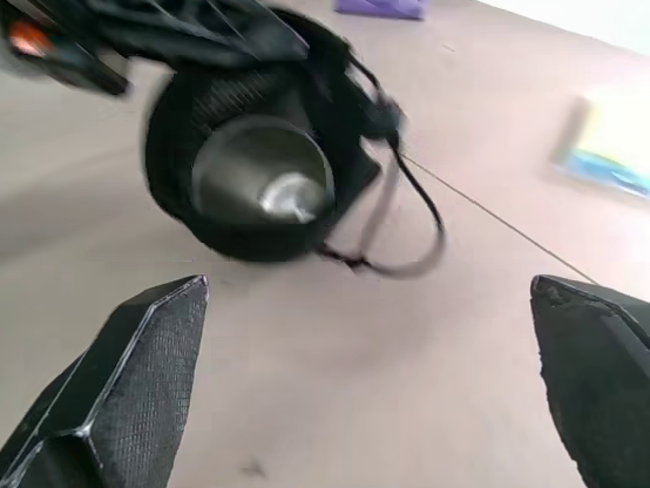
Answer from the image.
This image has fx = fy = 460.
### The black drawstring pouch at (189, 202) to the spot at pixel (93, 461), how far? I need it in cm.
About 15.3 centimeters.

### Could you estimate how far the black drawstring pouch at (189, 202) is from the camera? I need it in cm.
About 20.0 centimeters.

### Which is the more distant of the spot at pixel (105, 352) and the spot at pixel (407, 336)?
The spot at pixel (407, 336).

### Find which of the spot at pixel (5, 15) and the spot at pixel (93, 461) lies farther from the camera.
The spot at pixel (5, 15).

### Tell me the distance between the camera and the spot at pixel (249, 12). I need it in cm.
About 15.8 centimeters.

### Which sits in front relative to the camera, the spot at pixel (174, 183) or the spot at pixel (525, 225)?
The spot at pixel (174, 183).

